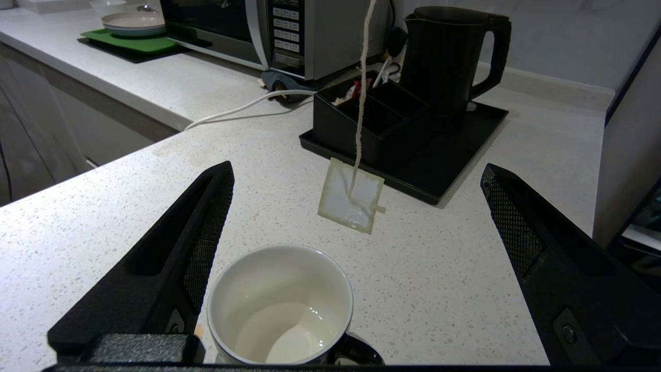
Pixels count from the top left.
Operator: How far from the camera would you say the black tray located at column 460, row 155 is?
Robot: about 526 mm
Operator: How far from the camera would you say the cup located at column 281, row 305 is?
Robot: about 272 mm
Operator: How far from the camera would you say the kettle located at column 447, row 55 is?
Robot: about 527 mm
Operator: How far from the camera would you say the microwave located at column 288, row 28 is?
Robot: about 649 mm
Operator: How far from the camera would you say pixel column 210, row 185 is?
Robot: about 104 mm
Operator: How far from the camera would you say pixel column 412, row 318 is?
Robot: about 310 mm
